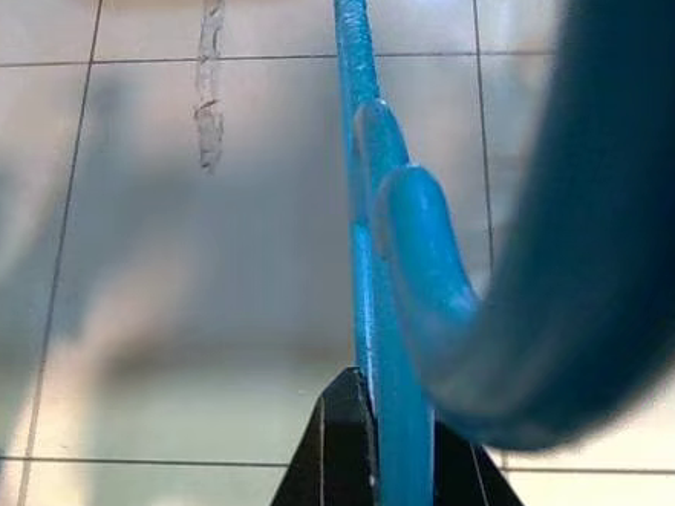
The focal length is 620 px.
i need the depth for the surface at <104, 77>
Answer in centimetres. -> About 89.5cm
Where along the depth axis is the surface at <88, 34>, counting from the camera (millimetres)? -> About 919mm
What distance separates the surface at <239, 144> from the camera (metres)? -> About 0.861m
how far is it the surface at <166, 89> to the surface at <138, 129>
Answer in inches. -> About 2.8in
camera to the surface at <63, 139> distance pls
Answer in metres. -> About 0.861m
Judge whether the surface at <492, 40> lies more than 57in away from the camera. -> Nope
